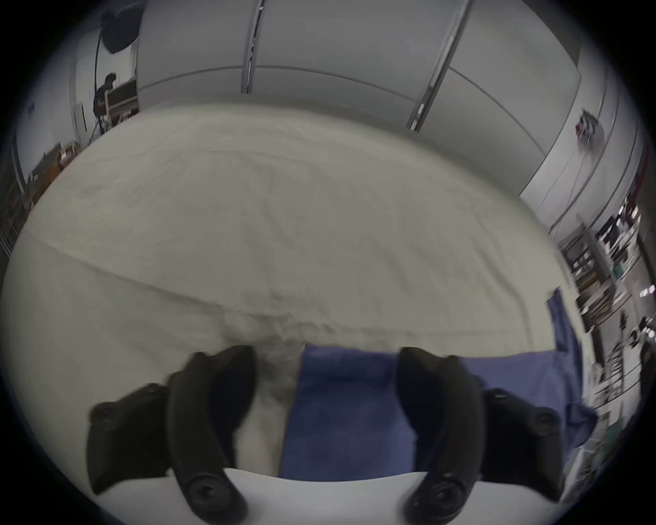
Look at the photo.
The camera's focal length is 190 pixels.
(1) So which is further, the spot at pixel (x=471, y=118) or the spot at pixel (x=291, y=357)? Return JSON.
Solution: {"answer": "spot at pixel (x=471, y=118)"}
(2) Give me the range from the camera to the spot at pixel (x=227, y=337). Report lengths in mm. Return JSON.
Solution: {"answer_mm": 98}
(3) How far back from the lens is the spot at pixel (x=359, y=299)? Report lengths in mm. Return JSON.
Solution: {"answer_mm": 131}
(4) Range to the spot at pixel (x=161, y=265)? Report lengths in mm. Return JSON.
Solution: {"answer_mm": 109}
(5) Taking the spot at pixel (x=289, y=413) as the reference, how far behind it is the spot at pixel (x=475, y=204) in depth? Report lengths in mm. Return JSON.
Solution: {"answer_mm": 213}
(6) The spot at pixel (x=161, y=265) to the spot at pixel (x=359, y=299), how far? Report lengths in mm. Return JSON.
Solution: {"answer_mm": 148}
